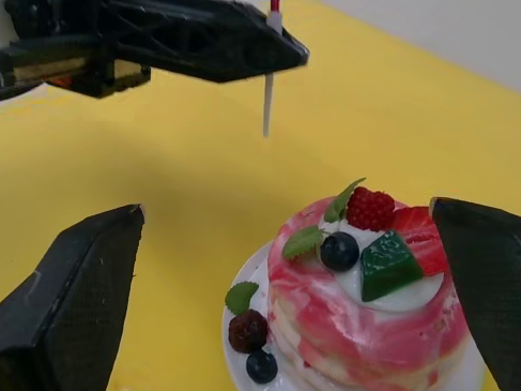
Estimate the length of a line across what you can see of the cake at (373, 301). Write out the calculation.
True span ≈ 8.1 cm
Endpoints: (267, 258), (467, 341)
Apparent span = √((467 − 267)² + (341 − 258)²) = 217 px
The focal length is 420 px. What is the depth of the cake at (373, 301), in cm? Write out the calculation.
Depth = focal length × true span / apparent span = 420 × 8.1 / 217 = 15.7 cm
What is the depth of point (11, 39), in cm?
15.6
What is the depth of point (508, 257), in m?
0.073
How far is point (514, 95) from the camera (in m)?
0.366
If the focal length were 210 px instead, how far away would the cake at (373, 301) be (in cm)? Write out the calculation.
Depth = focal length × true span / apparent span = 210 × 8.1 / 217 = 7.8 cm
